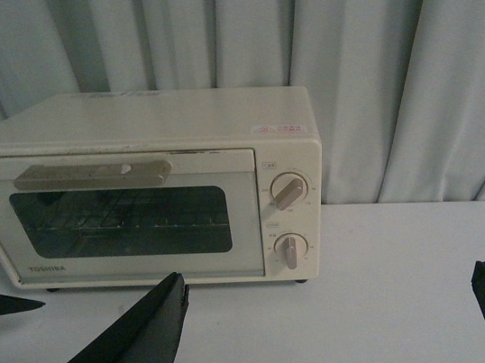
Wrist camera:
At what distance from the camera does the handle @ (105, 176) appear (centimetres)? Maybe 31.1 centimetres.
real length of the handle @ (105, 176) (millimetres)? About 131 millimetres, I think.
